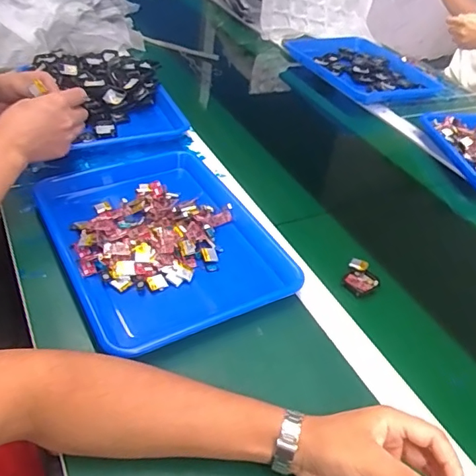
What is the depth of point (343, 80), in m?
1.153
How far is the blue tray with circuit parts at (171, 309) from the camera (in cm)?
63.9
